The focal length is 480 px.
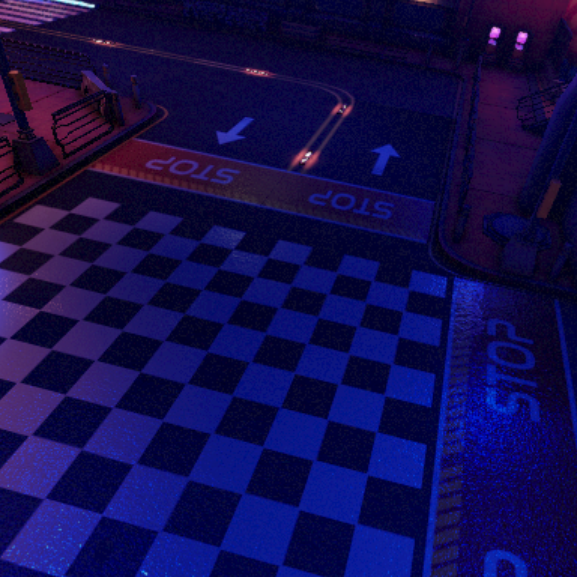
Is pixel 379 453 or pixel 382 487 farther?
pixel 379 453

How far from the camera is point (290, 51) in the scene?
29.1m

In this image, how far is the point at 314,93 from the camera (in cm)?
2351

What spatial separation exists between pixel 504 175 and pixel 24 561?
1744cm

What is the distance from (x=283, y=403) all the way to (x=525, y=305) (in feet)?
22.3

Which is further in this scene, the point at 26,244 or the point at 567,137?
the point at 26,244

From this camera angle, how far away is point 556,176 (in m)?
11.0

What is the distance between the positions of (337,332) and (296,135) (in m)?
11.1

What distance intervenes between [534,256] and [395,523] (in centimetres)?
816

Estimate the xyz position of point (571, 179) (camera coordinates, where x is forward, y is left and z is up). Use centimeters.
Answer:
(1419, -854, 321)

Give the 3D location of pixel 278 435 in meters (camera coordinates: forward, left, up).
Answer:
(8.18, 0.15, -2.59)

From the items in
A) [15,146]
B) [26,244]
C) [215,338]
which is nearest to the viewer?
[215,338]

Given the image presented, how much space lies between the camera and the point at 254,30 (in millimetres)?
31142

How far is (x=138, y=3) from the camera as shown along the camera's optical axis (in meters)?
32.6

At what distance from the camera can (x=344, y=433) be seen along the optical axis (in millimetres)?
8224

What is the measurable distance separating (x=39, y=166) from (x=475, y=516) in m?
14.3

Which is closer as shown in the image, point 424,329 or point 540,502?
point 540,502

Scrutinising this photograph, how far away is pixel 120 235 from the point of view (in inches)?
516

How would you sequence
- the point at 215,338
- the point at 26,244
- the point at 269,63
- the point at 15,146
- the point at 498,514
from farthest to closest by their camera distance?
the point at 269,63 → the point at 15,146 → the point at 26,244 → the point at 215,338 → the point at 498,514

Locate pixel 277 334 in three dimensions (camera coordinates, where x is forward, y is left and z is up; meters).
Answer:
(10.29, 0.20, -1.04)

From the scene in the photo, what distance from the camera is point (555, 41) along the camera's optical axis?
27587mm

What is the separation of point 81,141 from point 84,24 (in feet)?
53.4

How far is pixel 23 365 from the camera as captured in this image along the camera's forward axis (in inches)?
368
